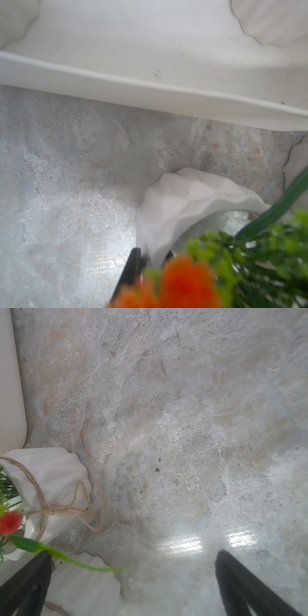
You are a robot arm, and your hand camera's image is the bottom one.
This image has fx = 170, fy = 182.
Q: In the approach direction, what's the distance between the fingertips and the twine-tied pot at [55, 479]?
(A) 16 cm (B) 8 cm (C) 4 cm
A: (B) 8 cm
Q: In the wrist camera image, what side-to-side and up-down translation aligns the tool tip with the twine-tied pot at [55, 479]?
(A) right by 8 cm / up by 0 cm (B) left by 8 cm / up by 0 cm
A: (B) left by 8 cm / up by 0 cm
